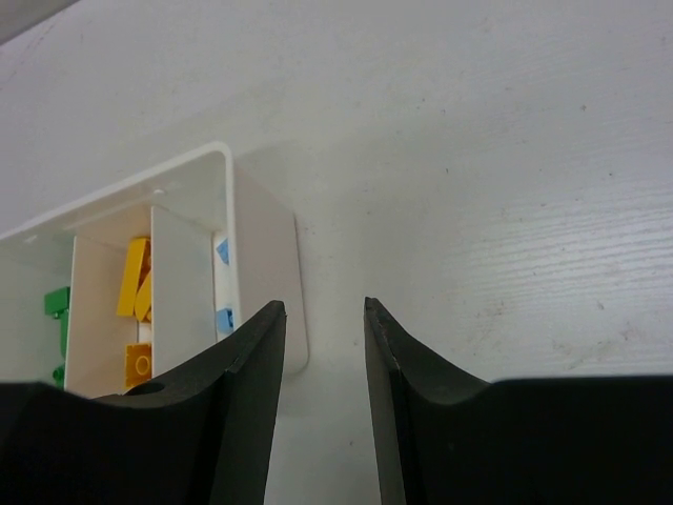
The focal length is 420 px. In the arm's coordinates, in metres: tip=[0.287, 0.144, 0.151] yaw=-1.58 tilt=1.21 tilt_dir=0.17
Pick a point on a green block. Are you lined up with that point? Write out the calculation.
Green block: at (57, 300)
Where the gripper would land if lowered vertically: (420, 340)
Error right in the image ≈ -0.319 m
Error up in the image ≈ 0.046 m
Image right, in the arm's axes = (cos(yaw), sin(yaw)) = (cos(-1.58), sin(-1.58)) = (-0.009, -1.000)
Image up, in the arm's axes = (-sin(yaw), cos(yaw)) = (1.000, -0.009)
Move = error right * image right + error up * image up = -0.319 * (-0.009, -1.000) + 0.046 * (1.000, -0.009) = (0.049, 0.319) m
Target = tip + move = (0.287, 0.144) + (0.049, 0.319) = (0.336, 0.463) m
Distance to move = sqrt(0.049^2 + 0.319^2) = 0.323 m
Lined up (within 0.02 m)? 0.323 >= 0.02, so no
